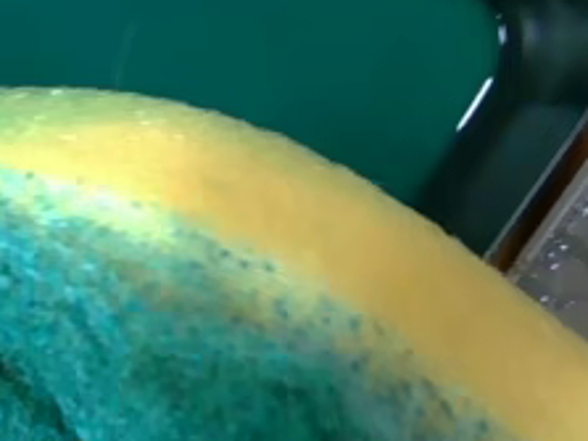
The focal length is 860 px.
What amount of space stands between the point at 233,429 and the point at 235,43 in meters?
0.162

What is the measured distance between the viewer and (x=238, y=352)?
6.9 cm

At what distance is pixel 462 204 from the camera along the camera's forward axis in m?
0.223

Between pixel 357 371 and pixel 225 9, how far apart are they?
0.161 m

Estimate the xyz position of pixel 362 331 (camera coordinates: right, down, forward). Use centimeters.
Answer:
(0.5, 0.9, 7.1)

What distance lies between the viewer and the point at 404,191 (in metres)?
0.231

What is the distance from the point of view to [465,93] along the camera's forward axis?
0.226 meters

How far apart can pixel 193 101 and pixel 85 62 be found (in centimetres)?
2.9

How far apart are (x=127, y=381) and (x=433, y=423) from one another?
0.024 meters

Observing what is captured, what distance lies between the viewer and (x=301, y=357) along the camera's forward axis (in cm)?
7.0

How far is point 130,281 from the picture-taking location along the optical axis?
6.7 centimetres

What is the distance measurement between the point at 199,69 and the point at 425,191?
0.065 m

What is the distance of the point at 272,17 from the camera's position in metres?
0.218

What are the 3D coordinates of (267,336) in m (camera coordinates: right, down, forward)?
(-0.002, 0.009, 0.069)

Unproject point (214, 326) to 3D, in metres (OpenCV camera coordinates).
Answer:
(-0.006, 0.008, 0.068)

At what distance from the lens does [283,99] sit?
223mm

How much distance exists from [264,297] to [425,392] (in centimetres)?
1.5

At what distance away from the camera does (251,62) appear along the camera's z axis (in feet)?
0.721
